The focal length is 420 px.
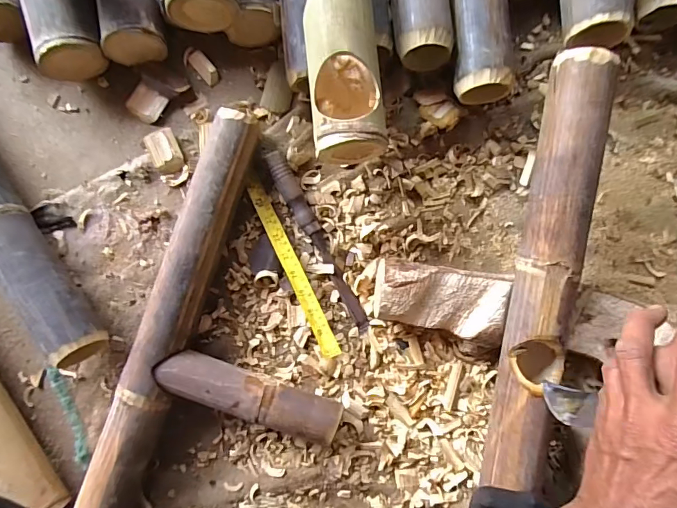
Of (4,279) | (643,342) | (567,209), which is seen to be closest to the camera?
(643,342)

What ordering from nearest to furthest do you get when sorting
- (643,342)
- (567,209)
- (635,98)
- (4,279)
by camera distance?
(643,342) < (567,209) < (4,279) < (635,98)

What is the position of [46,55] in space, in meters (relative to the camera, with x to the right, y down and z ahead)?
(-0.336, -0.228, 0.482)

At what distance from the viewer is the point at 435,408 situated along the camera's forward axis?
49.7 cm

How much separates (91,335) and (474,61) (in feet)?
1.700

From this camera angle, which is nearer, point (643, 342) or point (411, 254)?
point (643, 342)

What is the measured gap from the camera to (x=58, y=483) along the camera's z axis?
1.631 feet

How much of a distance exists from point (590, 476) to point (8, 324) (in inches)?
25.74

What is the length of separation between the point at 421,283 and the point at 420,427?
177mm

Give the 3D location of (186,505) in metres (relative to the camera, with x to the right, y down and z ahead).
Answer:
(-0.184, 0.305, 0.508)

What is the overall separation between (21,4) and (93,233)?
0.279m

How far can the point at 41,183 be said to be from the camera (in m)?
0.544

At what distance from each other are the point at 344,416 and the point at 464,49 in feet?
1.446

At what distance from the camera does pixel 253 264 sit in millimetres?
523

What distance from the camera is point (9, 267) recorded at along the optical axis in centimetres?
45.9

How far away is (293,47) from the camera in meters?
0.471

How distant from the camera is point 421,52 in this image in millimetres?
460

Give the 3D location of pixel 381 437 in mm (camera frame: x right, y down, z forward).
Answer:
(52, 219, 501)

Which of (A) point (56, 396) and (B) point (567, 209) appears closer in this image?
(B) point (567, 209)

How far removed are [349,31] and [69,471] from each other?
604mm

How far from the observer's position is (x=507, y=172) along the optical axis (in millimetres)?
506

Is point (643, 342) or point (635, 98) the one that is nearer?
point (643, 342)

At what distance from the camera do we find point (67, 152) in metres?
0.547
